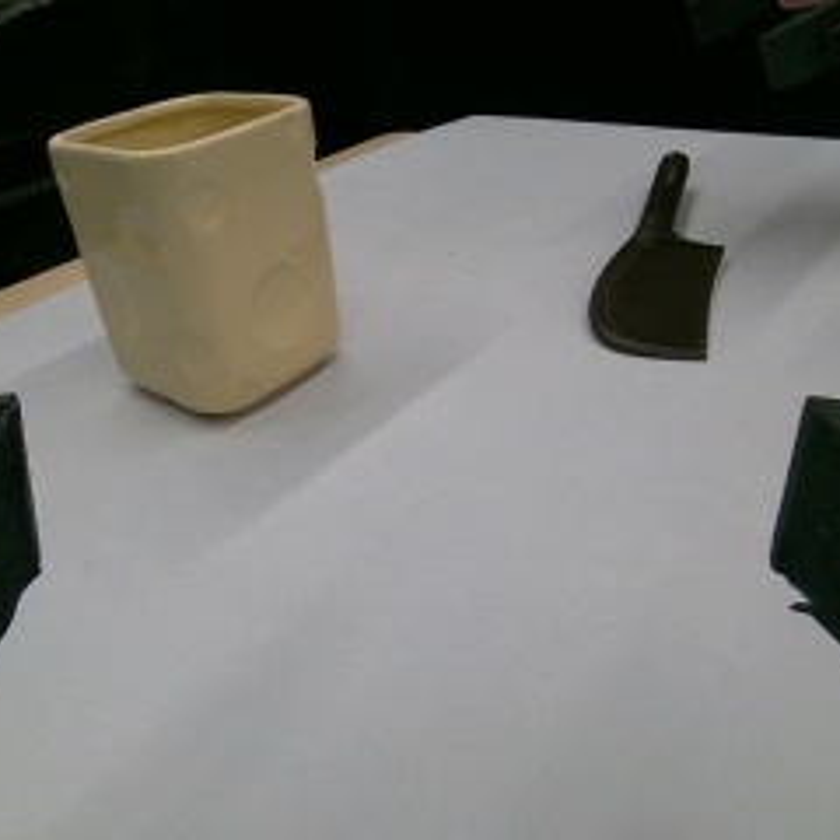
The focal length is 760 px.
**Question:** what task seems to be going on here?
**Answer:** the gripper looks open and may be about to pick something up, but the exact task isn't clear.

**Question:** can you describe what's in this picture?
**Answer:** a cream cup-like container with round dimples and a dark flat tool with a handle sit on a white surface, with dark gripper fingers showing at the left and right edges.

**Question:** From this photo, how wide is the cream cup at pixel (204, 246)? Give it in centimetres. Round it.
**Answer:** 10 cm

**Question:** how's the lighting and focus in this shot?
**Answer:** dim and a bit soft

